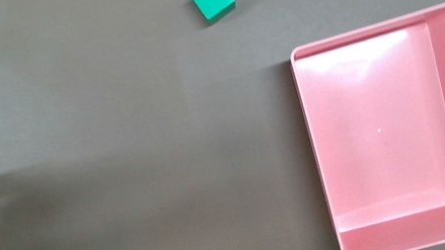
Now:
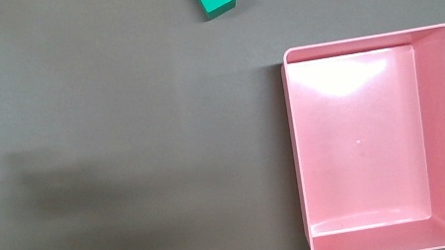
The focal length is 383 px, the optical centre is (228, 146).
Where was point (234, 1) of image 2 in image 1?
[233, 4]
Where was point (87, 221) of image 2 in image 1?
[116, 240]
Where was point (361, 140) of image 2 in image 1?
[382, 129]
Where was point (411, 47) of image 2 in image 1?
[426, 25]
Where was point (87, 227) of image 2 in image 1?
[117, 245]
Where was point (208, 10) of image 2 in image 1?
[208, 17]
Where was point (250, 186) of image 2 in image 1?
[272, 188]
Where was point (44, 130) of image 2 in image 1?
[63, 156]
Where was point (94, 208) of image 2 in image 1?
[121, 227]
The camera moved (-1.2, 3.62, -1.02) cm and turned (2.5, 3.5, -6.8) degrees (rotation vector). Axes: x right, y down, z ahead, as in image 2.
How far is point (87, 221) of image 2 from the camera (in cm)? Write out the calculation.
In image 1: (116, 240)
Lens distortion: small
Without the rotation = (116, 240) rotated by (-2.5, -3.5, 6.8) degrees = (77, 244)
Parallax in y = 244 - 221 = 23 px
Pixels from centre = 244 - 146 = 98 px
Depth = (focal length * move down - pixels from centre * move ahead) / parallax = (383 * 3.62 - 98 * (-1.02)) / 23 = (1386.46 - (-99.96)) / 23 = 1486.42 / 23 = 64.6 cm
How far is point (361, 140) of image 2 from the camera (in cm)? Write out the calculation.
In image 1: (382, 129)
Lens distortion: small
Without the rotation = (382, 129) rotated by (-2.5, -3.5, 6.8) degrees = (355, 162)
Parallax in y = 162 - 140 = 22 px
Pixels from centre = 162 - 146 = 16 px
Depth = (focal length * move down - pixels from centre * move ahead) / parallax = (383 * 3.62 - 16 * (-1.02)) / 22 = (1386.46 - (-16.32)) / 22 = 1402.78 / 22 = 63.8 cm
